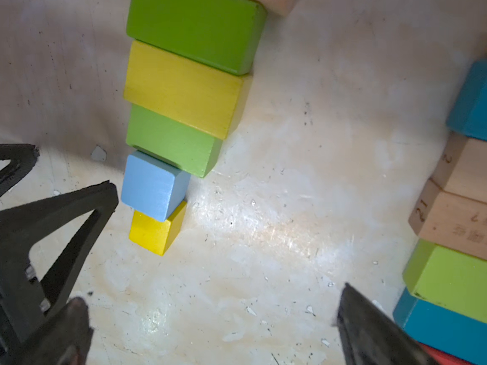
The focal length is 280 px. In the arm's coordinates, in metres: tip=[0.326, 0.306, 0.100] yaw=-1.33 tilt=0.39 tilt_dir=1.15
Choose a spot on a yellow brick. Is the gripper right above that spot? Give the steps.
Yellow brick: pixel (184, 90)
Going straight down, the gripper lands at: (259, 204)
Offset right in the picture ≈ -0.035 m
Offset up in the picture ≈ 0.065 m
Picture right, in the arm's axes = (cos(yaw), sin(yaw)) = (cos(-1.33), sin(-1.33)) = (0.238, -0.971)
Picture up, in the arm's axes = (-sin(yaw), cos(yaw)) = (0.971, 0.238)
Move = offset right · picture right + offset up · picture up = -0.035 · (0.238, -0.971) + 0.065 · (0.971, 0.238) = (0.055, 0.049) m
Goal = tip + move = (0.326, 0.306) + (0.055, 0.049) = (0.381, 0.355) m
Length of the move = √(0.055² + 0.049²) = 0.074 m
Lined up (within 0.02 m)? 0.074 ≥ 0.02, so no
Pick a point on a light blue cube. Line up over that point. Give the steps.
Light blue cube: pixel (152, 186)
Going straight down, the gripper lands at: (259, 204)
Offset right in the picture ≈ -0.056 m
Offset up in the picture ≈ 0.016 m
Picture right, in the arm's axes = (cos(yaw), sin(yaw)) = (cos(-1.33), sin(-1.33)) = (0.238, -0.971)
Picture up, in the arm's axes = (-sin(yaw), cos(yaw)) = (0.971, 0.238)
Move = offset right · picture right + offset up · picture up = -0.056 · (0.238, -0.971) + 0.016 · (0.971, 0.238) = (0.002, 0.058) m
Goal = tip + move = (0.326, 0.306) + (0.002, 0.058) = (0.328, 0.364) m
Length of the move = √(0.002² + 0.058²) = 0.058 m
Lined up already (within 0.02 m)? 0.058 ≥ 0.02, so no
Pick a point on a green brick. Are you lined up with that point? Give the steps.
Green brick: pixel (192, 20)
Going straight down, the gripper lands at: (259, 204)
Offset right in the picture ≈ -0.029 m
Offset up in the picture ≈ 0.096 m
Picture right, in the arm's axes = (cos(yaw), sin(yaw)) = (cos(-1.33), sin(-1.33)) = (0.238, -0.971)
Picture up, in the arm's axes = (-sin(yaw), cos(yaw)) = (0.971, 0.238)
Move = offset right · picture right + offset up · picture up = -0.029 · (0.238, -0.971) + 0.096 · (0.971, 0.238) = (0.086, 0.051) m
Goal = tip + move = (0.326, 0.306) + (0.086, 0.051) = (0.412, 0.357) m
Length of the move = √(0.086² + 0.051²) = 0.100 m
Lined up (within 0.02 m)? 0.100 ≥ 0.02, so no
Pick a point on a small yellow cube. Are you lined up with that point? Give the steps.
Small yellow cube: pixel (155, 229)
Going straight down, the gripper lands at: (259, 204)
Offset right in the picture ≈ -0.059 m
Offset up in the picture ≈ -0.012 m
Picture right, in the arm's axes = (cos(yaw), sin(yaw)) = (cos(-1.33), sin(-1.33)) = (0.238, -0.971)
Picture up, in the arm's axes = (-sin(yaw), cos(yaw)) = (0.971, 0.238)
Move = offset right · picture right + offset up · picture up = -0.059 · (0.238, -0.971) + (-0.012) · (0.971, 0.238) = (-0.026, 0.054) m
Goal = tip + move = (0.326, 0.306) + (-0.026, 0.054) = (0.300, 0.360) m
Length of the move = √((-0.026)² + 0.054²) = 0.060 m
Lined up (within 0.02 m)? 0.060 ≥ 0.02, so no
